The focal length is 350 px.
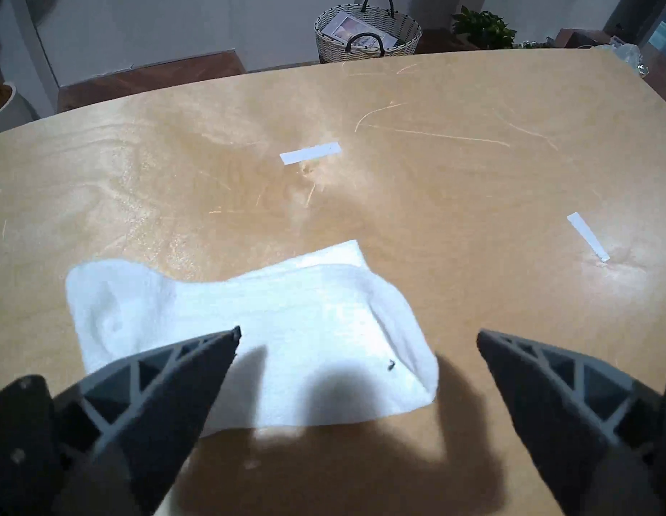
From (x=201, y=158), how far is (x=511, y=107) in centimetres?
28.2

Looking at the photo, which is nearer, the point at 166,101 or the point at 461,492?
the point at 461,492

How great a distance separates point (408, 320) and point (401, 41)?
1.371 meters

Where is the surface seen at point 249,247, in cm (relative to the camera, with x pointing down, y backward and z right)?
(-0.6, -20.6, -4.9)

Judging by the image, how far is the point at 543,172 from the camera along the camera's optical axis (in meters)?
0.267

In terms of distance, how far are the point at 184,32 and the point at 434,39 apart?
1356 mm

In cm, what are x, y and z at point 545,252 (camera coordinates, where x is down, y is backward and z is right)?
(-0.3, -22.8, 14.8)

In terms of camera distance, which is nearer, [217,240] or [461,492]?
[461,492]

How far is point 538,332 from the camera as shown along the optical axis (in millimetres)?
198

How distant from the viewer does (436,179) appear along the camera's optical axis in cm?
24.9

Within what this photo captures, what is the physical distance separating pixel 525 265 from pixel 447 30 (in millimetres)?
2288

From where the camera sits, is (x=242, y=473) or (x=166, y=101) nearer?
(x=242, y=473)

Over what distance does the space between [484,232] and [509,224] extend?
2.4 centimetres

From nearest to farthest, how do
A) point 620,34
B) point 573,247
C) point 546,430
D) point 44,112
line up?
point 546,430
point 573,247
point 44,112
point 620,34

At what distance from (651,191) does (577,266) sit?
6.29 inches

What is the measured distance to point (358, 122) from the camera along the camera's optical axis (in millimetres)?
268

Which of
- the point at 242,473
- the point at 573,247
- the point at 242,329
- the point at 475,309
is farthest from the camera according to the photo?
the point at 573,247

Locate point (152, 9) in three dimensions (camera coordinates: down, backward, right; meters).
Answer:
(-1.004, -1.269, -0.755)

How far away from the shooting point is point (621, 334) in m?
0.202

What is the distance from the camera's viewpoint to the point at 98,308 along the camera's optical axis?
16.9 cm

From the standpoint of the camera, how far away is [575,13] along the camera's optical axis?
2.238 metres

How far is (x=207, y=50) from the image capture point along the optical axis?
1.526m

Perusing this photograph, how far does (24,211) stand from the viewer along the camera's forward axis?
7.87 inches
